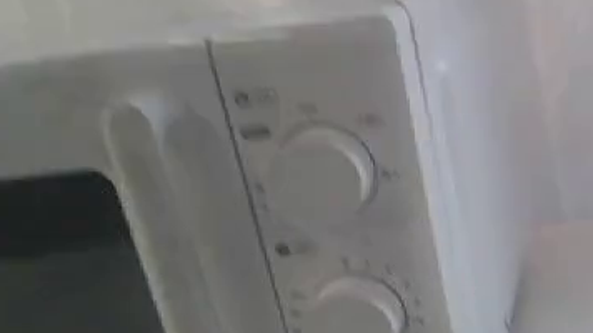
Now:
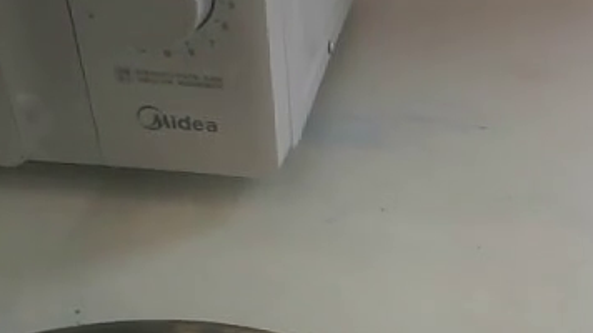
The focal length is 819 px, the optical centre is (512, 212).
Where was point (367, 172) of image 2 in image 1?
out of view
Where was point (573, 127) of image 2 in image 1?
out of view
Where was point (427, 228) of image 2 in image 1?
out of view
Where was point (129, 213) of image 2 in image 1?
out of view
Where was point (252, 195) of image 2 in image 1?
out of view
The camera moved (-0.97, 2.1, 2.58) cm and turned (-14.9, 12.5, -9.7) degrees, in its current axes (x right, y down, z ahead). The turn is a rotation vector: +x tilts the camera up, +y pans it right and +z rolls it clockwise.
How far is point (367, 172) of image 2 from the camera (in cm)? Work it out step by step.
Same point in image 1: out of view, so can't triangulate
Depth ≈ 43.4 cm
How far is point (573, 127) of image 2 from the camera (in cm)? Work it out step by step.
Same point in image 1: out of view, so can't triangulate
Depth ≈ 49.8 cm
